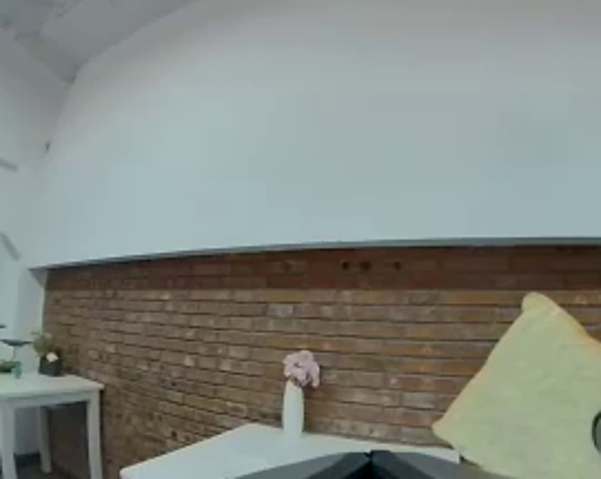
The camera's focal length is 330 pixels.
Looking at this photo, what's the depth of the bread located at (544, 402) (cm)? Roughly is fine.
13 centimetres.
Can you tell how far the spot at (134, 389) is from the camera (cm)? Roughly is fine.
157 centimetres.
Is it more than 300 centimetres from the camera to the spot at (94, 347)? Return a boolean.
False
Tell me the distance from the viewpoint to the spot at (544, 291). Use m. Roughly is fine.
0.88 metres.
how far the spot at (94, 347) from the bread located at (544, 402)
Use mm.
2212 millimetres.
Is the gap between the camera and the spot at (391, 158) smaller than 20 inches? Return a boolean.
False
